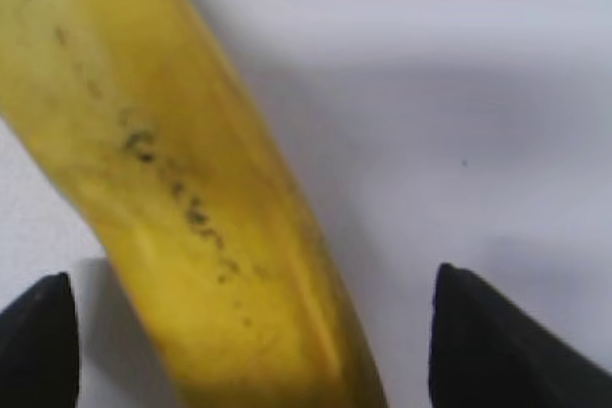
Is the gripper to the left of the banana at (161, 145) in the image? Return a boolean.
false

